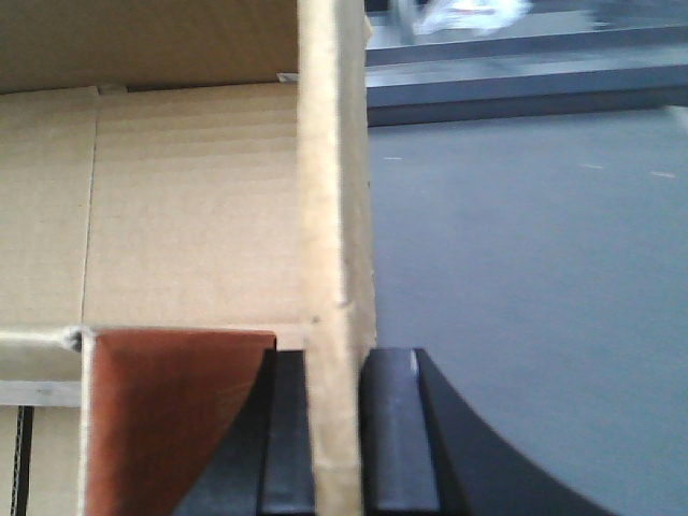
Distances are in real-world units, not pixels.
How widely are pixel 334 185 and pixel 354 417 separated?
3.5 cm

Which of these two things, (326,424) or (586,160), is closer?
(326,424)

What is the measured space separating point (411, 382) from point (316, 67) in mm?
56

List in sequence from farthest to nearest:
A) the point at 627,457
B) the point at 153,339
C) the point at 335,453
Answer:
1. the point at 627,457
2. the point at 153,339
3. the point at 335,453

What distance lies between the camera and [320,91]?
0.289ft

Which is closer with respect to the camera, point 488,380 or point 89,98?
point 89,98

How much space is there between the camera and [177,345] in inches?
4.57

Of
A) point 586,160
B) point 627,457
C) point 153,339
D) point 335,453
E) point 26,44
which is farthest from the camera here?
point 586,160

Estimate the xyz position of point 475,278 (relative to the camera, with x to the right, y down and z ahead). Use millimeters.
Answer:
(161, 47, 651)

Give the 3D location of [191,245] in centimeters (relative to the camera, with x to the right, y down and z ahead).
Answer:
(-8.4, 0.3, 29.5)

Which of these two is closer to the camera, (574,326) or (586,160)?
(574,326)

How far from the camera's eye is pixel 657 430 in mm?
491

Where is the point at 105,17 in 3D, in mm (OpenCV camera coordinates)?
(-110, -104, 249)

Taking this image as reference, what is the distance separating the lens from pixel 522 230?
27.47 inches

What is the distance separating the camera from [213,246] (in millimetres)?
296

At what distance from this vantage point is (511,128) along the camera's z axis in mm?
825

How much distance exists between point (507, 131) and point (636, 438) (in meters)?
0.480

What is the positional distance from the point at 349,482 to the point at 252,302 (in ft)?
0.733

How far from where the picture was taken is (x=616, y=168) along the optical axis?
2.480ft

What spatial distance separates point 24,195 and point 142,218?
8.0cm

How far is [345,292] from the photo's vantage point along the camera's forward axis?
0.081 metres

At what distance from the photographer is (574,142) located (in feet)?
2.618

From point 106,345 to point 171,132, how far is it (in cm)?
23.7
